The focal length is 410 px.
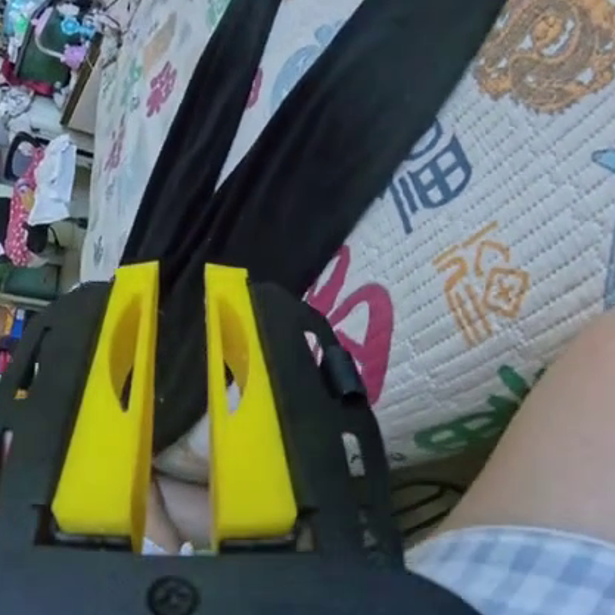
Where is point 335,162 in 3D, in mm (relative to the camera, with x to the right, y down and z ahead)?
(31, -137, 392)

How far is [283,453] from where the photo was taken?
7.4 cm

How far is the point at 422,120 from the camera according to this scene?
32.7 centimetres

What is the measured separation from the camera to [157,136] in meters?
0.772

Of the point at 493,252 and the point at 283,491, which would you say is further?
the point at 493,252

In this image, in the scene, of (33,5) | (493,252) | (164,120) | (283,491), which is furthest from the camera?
(33,5)

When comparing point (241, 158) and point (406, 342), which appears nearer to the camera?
point (406, 342)

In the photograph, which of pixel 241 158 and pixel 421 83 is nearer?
pixel 421 83

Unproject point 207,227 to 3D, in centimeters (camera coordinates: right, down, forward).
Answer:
(-13.4, -10.8, 54.6)

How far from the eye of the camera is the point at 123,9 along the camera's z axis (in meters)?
1.280

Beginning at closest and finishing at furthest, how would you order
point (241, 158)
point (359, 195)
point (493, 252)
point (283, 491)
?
point (283, 491), point (493, 252), point (359, 195), point (241, 158)

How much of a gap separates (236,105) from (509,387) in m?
0.483

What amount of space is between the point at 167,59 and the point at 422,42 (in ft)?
2.405

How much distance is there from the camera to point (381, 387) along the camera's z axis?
344mm

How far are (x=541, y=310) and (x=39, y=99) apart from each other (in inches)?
106.36

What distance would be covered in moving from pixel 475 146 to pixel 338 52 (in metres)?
0.194

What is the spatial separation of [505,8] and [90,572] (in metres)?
0.397

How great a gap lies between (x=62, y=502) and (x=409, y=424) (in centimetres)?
32.5

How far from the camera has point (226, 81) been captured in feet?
1.802

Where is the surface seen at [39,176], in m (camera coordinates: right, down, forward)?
(-1.246, -0.629, 1.617)

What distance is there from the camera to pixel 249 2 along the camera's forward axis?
514mm

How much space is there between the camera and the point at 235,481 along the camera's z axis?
0.221 ft

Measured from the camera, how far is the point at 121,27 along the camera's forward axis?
4.213ft
